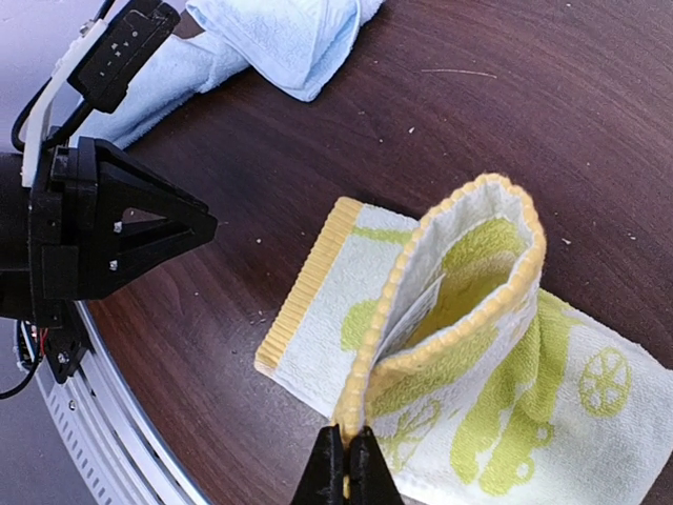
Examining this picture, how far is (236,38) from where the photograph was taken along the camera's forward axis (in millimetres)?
253

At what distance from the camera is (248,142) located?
26.1cm

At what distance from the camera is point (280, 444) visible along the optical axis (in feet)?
0.650

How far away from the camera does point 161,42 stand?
0.115 m

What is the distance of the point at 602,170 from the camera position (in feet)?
0.598

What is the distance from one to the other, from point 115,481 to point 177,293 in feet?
0.609

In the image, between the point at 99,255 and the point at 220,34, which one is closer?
the point at 99,255

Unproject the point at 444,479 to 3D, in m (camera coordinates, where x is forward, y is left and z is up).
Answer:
(0.154, -0.053, -0.119)

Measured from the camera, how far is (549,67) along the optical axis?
0.208m

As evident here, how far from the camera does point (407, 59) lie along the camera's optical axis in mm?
241

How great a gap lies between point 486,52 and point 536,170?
0.343ft

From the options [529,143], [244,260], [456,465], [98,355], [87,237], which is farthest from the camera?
[98,355]

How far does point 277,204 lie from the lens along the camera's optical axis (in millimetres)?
240

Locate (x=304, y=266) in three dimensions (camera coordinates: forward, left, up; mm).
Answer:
(206, 22, -9)

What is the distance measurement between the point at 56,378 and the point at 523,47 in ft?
1.660

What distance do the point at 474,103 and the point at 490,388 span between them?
179 mm

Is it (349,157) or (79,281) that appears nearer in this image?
(79,281)
